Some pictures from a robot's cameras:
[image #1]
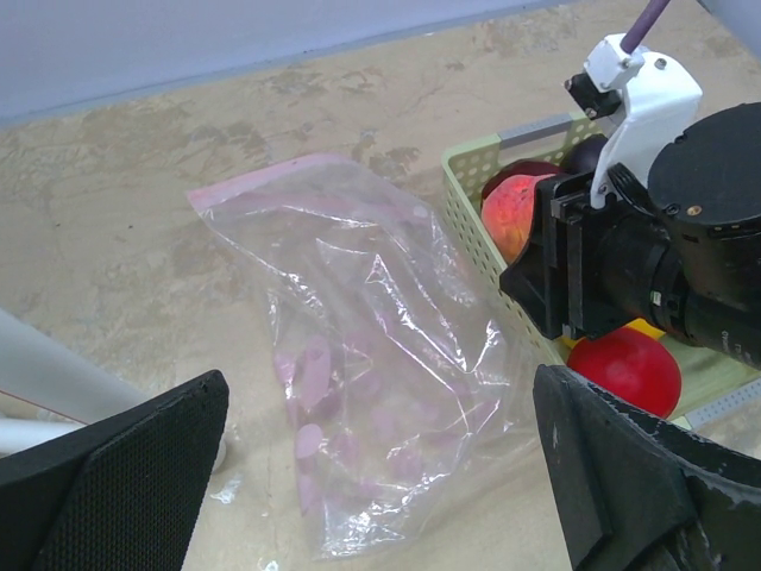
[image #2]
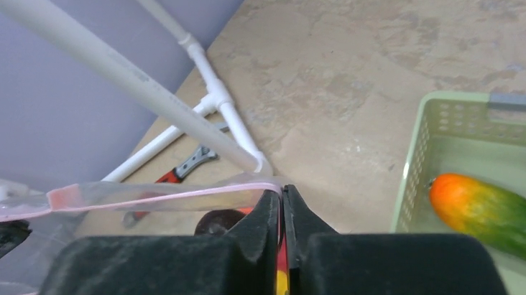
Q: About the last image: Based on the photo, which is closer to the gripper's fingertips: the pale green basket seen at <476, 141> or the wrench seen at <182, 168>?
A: pale green basket
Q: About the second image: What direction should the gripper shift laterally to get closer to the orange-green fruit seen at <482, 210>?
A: right
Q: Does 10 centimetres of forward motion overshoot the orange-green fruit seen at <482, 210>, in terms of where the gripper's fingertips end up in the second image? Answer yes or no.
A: Yes
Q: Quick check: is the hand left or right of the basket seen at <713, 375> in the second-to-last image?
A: left
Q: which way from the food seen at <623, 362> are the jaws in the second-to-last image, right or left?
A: left
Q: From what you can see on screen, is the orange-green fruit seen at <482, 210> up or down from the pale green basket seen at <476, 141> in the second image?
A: down
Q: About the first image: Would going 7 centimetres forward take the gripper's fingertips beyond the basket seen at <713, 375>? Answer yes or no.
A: No
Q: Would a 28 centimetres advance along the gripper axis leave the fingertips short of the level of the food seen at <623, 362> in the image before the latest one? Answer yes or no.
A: No
